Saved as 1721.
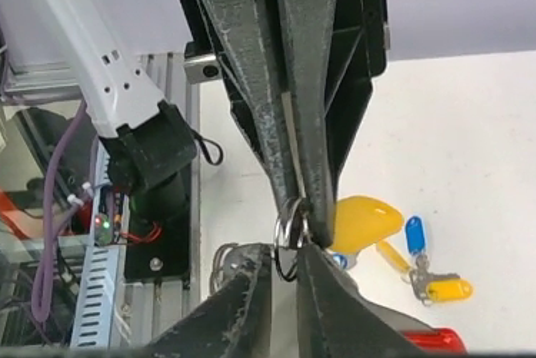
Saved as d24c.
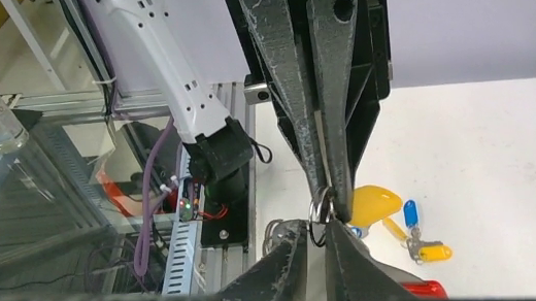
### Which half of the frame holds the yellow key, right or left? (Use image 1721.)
right

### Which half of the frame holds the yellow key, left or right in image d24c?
right

